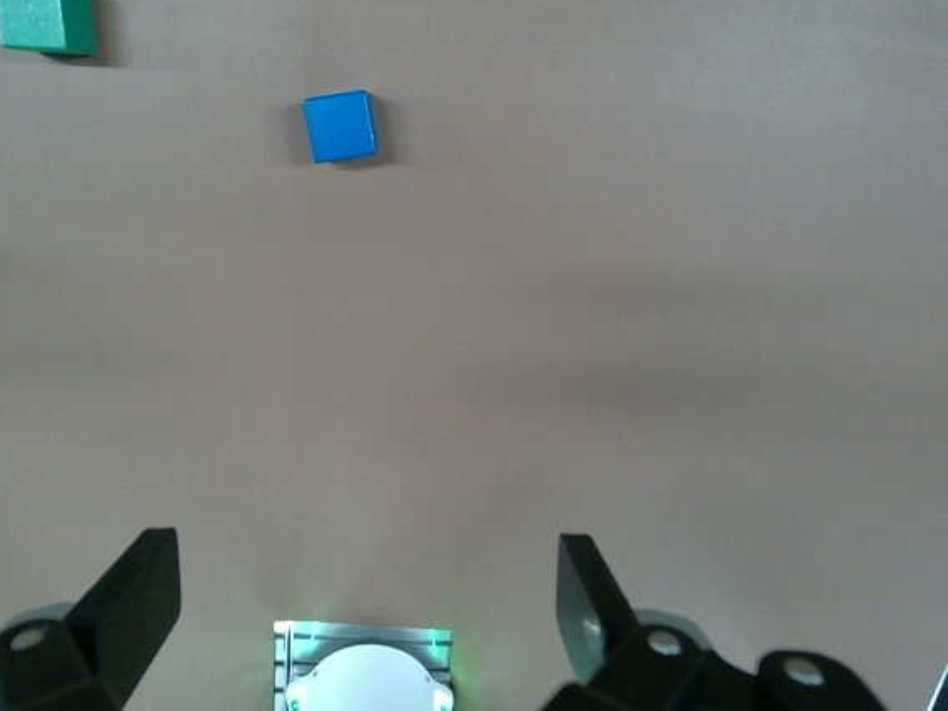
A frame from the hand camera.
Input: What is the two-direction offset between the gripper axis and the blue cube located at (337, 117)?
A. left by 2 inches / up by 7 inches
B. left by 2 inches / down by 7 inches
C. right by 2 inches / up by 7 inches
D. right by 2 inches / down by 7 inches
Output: A
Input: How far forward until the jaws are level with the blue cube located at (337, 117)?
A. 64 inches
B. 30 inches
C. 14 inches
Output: C
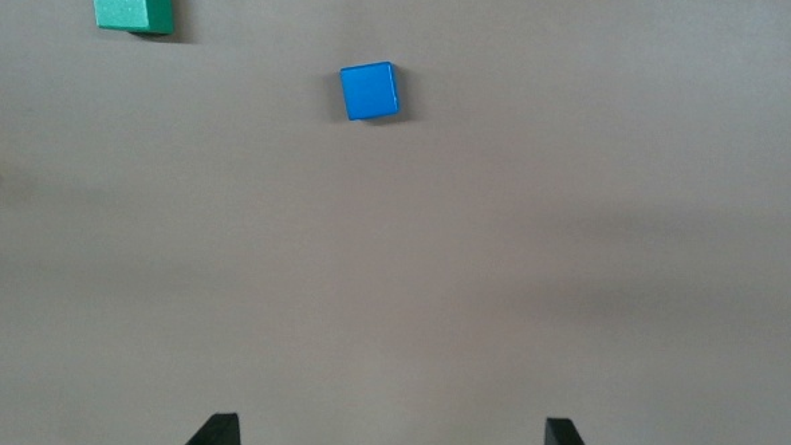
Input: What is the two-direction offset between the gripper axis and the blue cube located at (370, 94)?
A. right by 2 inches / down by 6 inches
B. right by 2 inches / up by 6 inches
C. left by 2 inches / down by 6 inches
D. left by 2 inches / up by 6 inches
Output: D
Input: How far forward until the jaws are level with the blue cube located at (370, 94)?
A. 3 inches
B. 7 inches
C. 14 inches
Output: C
